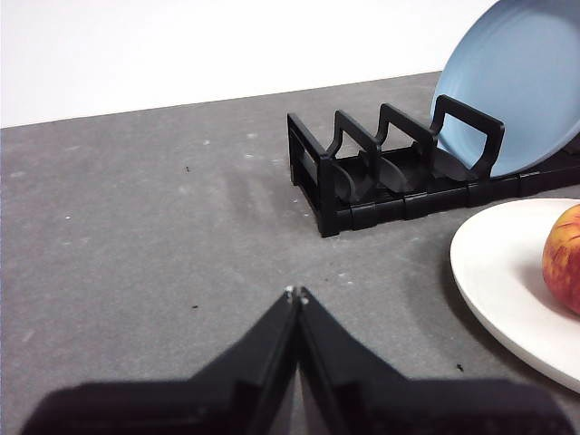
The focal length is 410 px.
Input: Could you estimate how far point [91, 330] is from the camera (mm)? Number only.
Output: 289
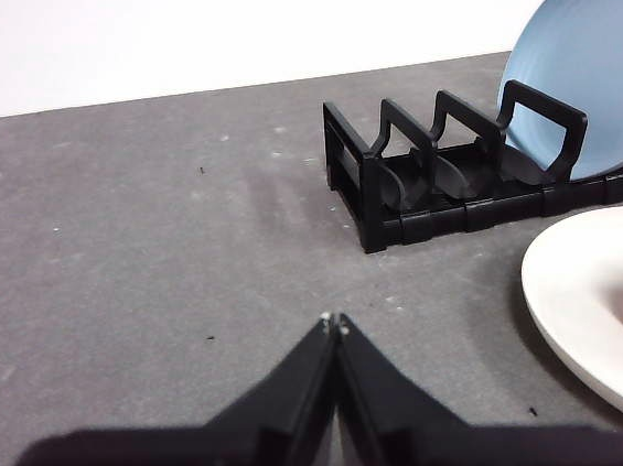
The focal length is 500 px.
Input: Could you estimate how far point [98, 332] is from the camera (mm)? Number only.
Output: 319
